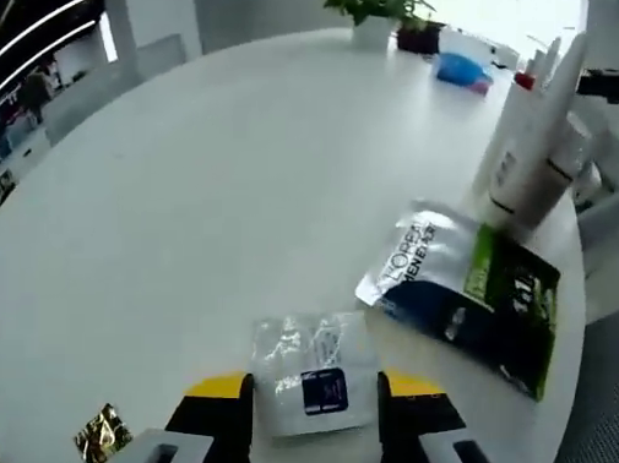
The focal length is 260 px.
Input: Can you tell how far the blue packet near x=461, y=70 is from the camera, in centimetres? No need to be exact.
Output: roughly 44 centimetres
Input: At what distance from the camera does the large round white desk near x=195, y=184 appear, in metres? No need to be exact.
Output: roughly 0.23 metres
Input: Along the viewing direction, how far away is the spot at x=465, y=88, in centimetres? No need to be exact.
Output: roughly 46 centimetres
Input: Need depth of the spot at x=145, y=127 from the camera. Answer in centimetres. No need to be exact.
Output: roughly 36 centimetres
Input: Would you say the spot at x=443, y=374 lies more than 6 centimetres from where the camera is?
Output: yes
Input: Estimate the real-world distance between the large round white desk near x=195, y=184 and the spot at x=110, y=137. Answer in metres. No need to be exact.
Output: roughly 0.33 metres
